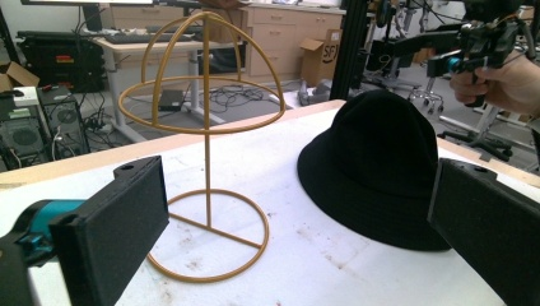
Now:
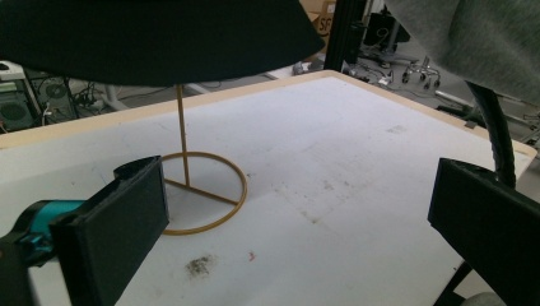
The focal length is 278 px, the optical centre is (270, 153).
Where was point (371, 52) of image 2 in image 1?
[374, 78]
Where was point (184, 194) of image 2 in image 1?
[205, 236]
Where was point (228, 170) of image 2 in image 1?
[248, 209]
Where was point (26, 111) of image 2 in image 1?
[37, 136]
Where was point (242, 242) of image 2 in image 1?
[268, 291]
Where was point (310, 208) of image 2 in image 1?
[334, 252]
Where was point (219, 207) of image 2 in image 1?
[242, 250]
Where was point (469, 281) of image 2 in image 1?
out of view
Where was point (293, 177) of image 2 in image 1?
[314, 217]
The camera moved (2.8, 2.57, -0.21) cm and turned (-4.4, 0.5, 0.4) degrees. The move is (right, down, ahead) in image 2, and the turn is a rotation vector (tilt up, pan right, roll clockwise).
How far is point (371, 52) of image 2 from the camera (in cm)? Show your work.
Same point in image 1: (374, 78)
Lens distortion: small
Without the rotation = (374, 78) rotated by (4.4, -0.5, -0.4) degrees = (373, 54)
Shift in x = 373 − 371 = 2 px, too small to triangulate
Estimated depth ≈ 356.6 cm
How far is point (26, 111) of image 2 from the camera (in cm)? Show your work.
Same point in image 1: (37, 136)
Lens distortion: small
Without the rotation = (37, 136) rotated by (4.4, -0.5, -0.4) degrees = (31, 116)
Shift in x = 31 − 26 = 5 px, too small to triangulate
Estimated depth ≈ 126.3 cm
